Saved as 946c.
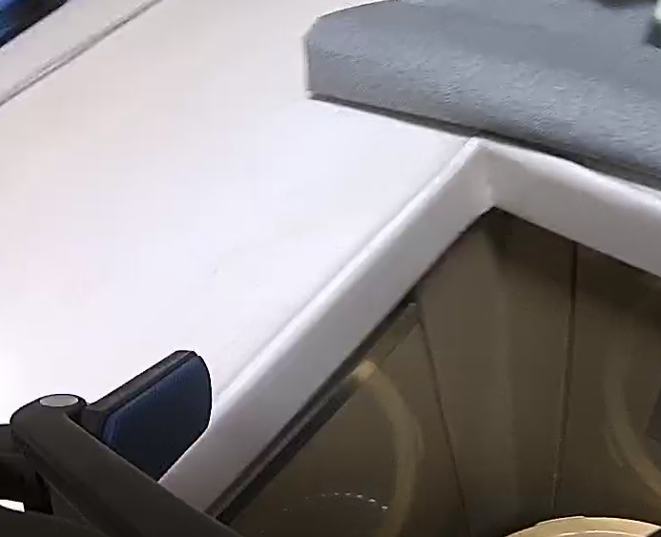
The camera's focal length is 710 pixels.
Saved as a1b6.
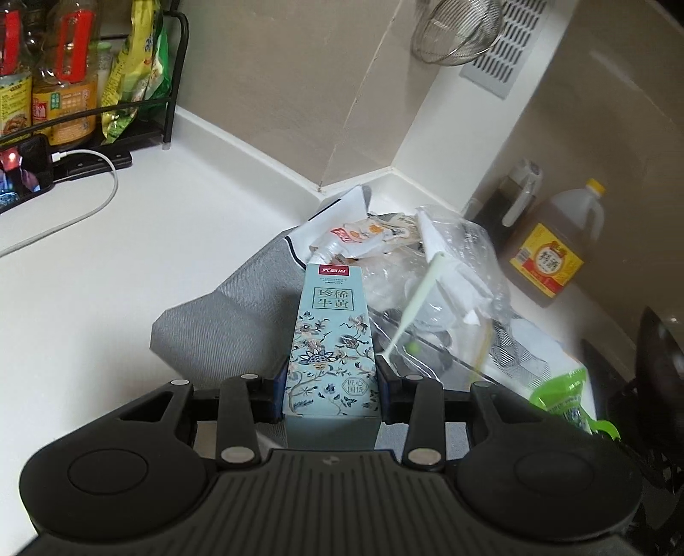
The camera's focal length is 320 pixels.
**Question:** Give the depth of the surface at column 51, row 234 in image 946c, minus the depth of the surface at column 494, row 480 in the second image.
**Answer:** 28 centimeters

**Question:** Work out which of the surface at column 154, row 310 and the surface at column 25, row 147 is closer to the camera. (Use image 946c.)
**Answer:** The surface at column 154, row 310

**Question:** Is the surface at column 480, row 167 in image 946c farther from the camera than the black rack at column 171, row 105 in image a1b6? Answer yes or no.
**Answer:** No

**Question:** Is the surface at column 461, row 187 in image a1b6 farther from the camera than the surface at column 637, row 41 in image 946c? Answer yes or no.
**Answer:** Yes

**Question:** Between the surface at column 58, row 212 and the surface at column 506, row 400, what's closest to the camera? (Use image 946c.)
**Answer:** The surface at column 58, row 212

